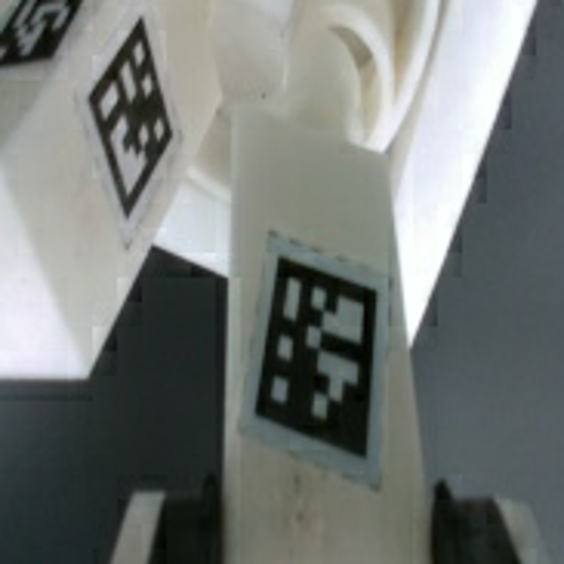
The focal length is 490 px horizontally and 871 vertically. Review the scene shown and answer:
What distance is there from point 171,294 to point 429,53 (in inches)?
5.71

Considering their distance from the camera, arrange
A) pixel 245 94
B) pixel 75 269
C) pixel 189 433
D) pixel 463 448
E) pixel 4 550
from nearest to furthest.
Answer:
1. pixel 75 269
2. pixel 245 94
3. pixel 463 448
4. pixel 189 433
5. pixel 4 550

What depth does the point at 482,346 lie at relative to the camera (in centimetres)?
21.5

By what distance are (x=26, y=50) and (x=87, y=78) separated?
15 millimetres

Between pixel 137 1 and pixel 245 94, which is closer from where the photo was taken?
pixel 137 1

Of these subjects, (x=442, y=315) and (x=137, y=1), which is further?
(x=442, y=315)

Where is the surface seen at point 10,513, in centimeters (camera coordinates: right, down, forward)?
(-20.0, 9.6, 36.7)

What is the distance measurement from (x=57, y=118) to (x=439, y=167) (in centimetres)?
10.5

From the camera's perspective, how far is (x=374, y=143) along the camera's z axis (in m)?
0.149

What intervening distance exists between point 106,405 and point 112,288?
0.186 m

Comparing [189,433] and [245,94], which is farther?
[189,433]

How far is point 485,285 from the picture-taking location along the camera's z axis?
7.92 inches

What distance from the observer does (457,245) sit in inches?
7.66

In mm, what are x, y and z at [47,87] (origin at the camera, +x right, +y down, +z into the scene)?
(-48, -22, 101)

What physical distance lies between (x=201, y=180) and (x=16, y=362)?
0.224ft

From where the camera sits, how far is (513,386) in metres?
0.222

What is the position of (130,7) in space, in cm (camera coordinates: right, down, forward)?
(-3.6, -3.7, 11.8)

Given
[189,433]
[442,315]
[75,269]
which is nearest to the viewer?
[75,269]

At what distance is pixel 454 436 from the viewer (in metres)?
0.244

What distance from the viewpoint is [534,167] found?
0.175 meters

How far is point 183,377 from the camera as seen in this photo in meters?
0.263

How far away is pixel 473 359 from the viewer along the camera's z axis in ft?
0.721
